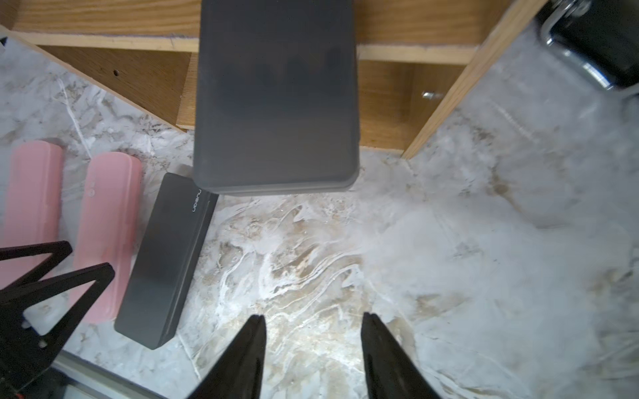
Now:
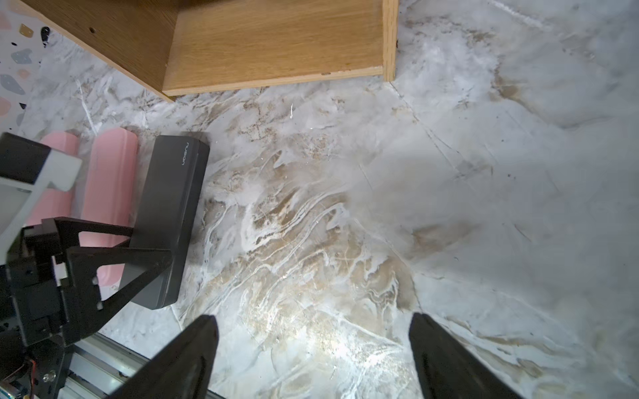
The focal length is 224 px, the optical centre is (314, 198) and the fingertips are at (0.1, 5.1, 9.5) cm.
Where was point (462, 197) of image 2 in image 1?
[458, 273]
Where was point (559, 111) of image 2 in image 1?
[536, 213]
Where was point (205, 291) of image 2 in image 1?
[220, 333]
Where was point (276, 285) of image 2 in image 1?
[292, 333]
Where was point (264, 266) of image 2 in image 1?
[281, 314]
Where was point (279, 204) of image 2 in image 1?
[298, 257]
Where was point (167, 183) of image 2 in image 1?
[178, 222]
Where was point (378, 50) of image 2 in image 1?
[402, 135]
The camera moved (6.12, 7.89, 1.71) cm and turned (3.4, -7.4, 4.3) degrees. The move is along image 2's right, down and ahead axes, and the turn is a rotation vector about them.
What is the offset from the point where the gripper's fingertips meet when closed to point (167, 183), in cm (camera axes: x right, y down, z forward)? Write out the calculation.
Match in image 1: (178, 222)
Lens distortion: small
Corrected for the turn = (178, 222) rotated by (-3.4, 7.4, -4.3) degrees = (216, 242)
Disparity in y = 242 − 183 = 59 px
Pixels from centre = 242 − 198 = 44 px
Depth = (focal length × move down − pixels from centre × move ahead) ÷ disparity = (224 × 7.89 − 44 × 1.71) ÷ 59 = (1767.36 − 75.24) ÷ 59 = 1692.12 ÷ 59 = 28.7 cm
Right of the camera = (x − centre x) × depth ÷ focal length = (167 − 314) × 28.7 ÷ 224 = -18.8 cm
Down from the camera = (y − centre y) × depth ÷ focal length = (183 − 198) × 28.7 ÷ 224 = -1.9 cm
From the fingertips = (right, down, depth) − fingertips = (-18.8, -1.9, 28.7) − (0.1, 5.1, 9.5) = (-18.9, -7.0, 19.2) cm
Between the fingers? no
